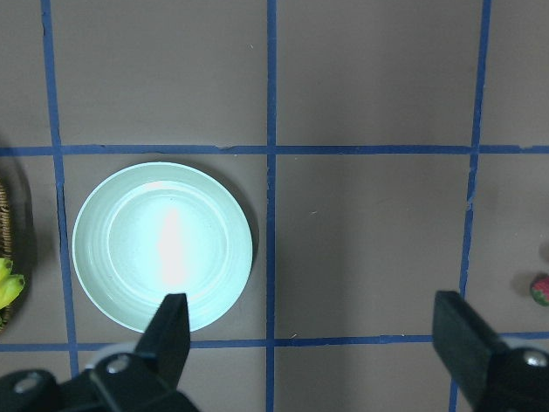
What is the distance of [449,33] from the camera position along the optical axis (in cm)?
45.3

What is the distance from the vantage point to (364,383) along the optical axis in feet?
1.723

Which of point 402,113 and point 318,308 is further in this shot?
point 318,308

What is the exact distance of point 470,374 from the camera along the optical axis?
0.116m

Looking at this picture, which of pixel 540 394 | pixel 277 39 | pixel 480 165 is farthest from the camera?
pixel 480 165

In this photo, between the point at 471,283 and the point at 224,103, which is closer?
the point at 224,103

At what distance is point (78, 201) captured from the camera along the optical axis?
0.469 metres

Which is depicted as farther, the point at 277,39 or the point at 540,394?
the point at 277,39

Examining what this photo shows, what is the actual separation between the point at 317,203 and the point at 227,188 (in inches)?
4.20

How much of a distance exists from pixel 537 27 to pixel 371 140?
22.6 centimetres

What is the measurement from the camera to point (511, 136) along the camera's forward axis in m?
0.477

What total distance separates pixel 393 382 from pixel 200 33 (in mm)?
485

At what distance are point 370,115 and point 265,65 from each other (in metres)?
0.131

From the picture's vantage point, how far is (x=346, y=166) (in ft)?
1.557

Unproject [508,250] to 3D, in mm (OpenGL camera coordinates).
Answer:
(291, -56, -502)

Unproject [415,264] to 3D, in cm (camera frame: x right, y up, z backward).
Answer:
(17.4, -7.1, -49.9)

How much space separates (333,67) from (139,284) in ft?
1.099

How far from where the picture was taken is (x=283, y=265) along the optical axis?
49.3cm

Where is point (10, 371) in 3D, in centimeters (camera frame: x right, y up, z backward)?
(-32.2, -20.2, -50.2)

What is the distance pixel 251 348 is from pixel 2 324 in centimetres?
28.1

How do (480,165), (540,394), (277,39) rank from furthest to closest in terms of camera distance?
(480,165) → (277,39) → (540,394)

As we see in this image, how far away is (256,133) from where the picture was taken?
46.4 cm

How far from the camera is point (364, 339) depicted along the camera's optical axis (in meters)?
0.514
